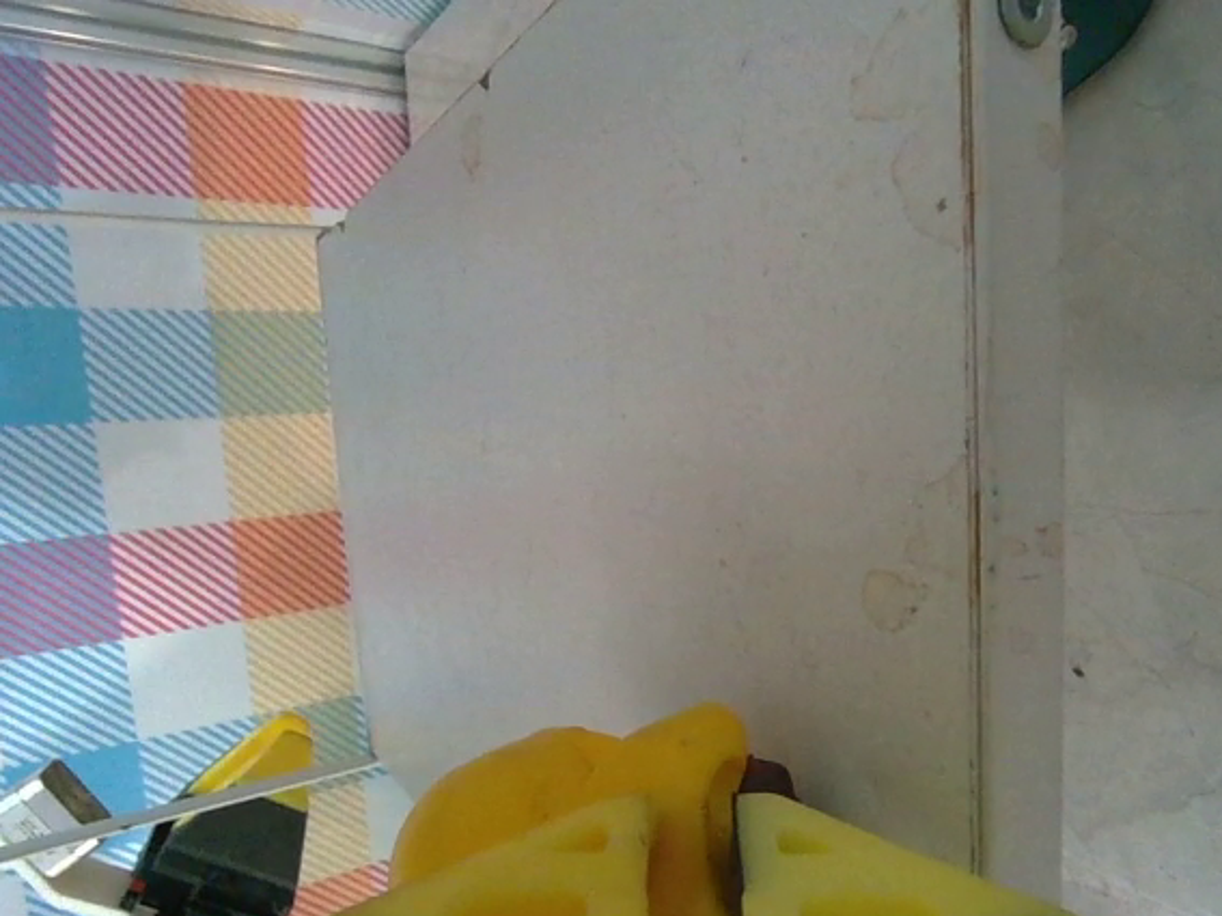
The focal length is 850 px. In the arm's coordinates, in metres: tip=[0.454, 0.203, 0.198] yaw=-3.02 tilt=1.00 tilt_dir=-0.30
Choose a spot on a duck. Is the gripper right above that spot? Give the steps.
Duck: at (582, 781)
Where the gripper would land: (693, 839)
Offset right in the picture: about -0.015 m
Offset up in the picture: about 0.003 m
Picture right, in the arm's axes = (cos(yaw), sin(yaw)) = (cos(-3.02), sin(-3.02)) = (-0.993, -0.121)
Picture up, in the arm's axes = (-sin(yaw), cos(yaw)) = (0.121, -0.993)
Move = offset right * picture right + offset up * picture up = -0.015 * (-0.993, -0.121) + 0.003 * (0.121, -0.993) = (0.015, -0.001) m
New position = tip + move = (0.454, 0.203) + (0.015, -0.001) = (0.469, 0.202) m
Distance to move = sqrt(0.015^2 + (-0.001)^2) = 0.015 m
Lined up (within 0.02 m)? 0.015 < 0.02, so yes
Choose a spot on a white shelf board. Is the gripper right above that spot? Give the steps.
White shelf board: at (647, 389)
Where the gripper would land: (693, 839)
Offset right in the picture: about -0.038 m
Offset up in the picture: about 0.051 m
Picture right, in the arm's axes = (cos(yaw), sin(yaw)) = (cos(-3.02), sin(-3.02)) = (-0.993, -0.121)
Picture up, in the arm's axes = (-sin(yaw), cos(yaw)) = (0.121, -0.993)
Move = offset right * picture right + offset up * picture up = -0.038 * (-0.993, -0.121) + 0.051 * (0.121, -0.993) = (0.044, -0.046) m
New position = tip + move = (0.454, 0.203) + (0.044, -0.046) = (0.498, 0.157) m
Distance to move = sqrt(0.044^2 + (-0.046)^2) = 0.064 m
Lined up (within 0.02 m)? 0.064 >= 0.02, so no
